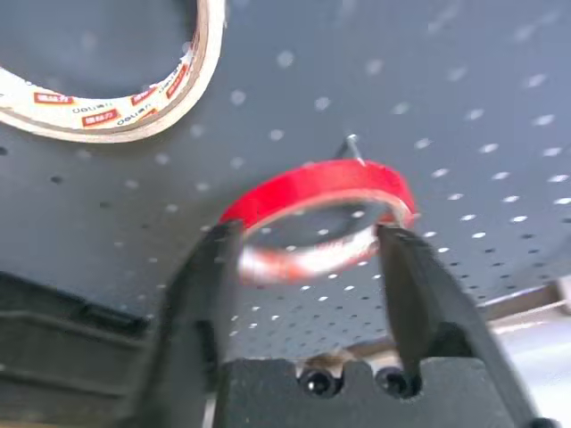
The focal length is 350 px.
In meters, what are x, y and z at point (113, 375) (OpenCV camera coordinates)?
(-0.115, 0.112, 0.241)

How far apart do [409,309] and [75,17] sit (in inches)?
5.72

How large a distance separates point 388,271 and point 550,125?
5.10 inches

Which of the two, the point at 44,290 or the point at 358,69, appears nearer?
the point at 358,69

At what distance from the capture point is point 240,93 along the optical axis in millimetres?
149

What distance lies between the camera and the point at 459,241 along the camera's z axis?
247mm

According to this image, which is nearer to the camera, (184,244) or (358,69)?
(358,69)

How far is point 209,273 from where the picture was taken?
0.104 meters

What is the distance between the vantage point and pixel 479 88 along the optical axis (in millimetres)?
157

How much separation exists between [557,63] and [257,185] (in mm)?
146

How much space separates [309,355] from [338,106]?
29.9cm

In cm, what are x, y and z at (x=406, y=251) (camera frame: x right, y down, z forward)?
(4.0, 1.2, 11.3)

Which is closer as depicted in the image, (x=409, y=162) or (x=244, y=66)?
(x=244, y=66)

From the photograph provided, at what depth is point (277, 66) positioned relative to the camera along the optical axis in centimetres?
14.2

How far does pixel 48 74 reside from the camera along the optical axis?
0.131 metres

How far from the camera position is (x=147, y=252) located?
22.3cm

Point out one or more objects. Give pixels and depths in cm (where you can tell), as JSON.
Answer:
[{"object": "hook", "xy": [351, 144], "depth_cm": 17.5}, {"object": "red tape ring", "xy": [321, 201]}]

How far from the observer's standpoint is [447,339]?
0.301 ft
